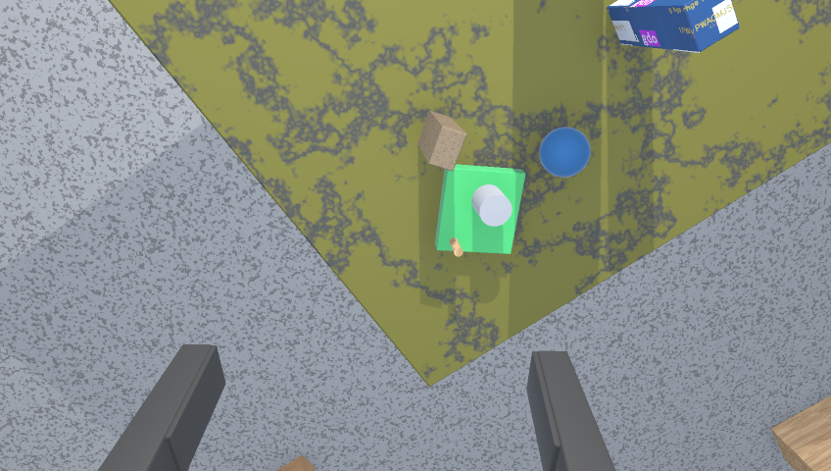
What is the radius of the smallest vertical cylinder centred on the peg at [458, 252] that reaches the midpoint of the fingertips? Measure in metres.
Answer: 0.137
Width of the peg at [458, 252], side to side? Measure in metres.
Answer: 0.007
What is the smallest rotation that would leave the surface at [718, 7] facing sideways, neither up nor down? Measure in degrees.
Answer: 90
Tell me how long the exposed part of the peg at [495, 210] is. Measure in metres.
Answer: 0.028
